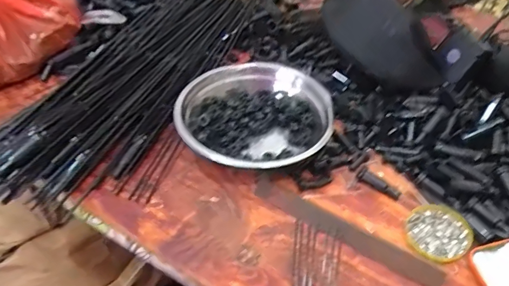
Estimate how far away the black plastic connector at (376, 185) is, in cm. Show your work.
Endpoints: (358, 171), (398, 199)
Actual size: about 6.9 cm
Apparent size = sqrt((398 - 358)^2 + (199 - 171)^2) = 49 px
Focal length: about 420 px
Depth = focal length * actual size / apparent size = 420 * 6.9 / 49 = 59.1 cm
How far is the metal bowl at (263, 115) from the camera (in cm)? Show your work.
Endpoints: (172, 115), (333, 115)
Actual size: about 24.1 cm
Apparent size = 333 - 172 = 161 px
Depth = focal length * actual size / apparent size = 420 * 24.1 / 161 = 62.9 cm
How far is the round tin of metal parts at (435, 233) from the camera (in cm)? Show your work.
Endpoints: (406, 233), (473, 233)
Actual size: about 8.9 cm
Apparent size = 473 - 406 = 67 px
Depth = focal length * actual size / apparent size = 420 * 8.9 / 67 = 55.8 cm
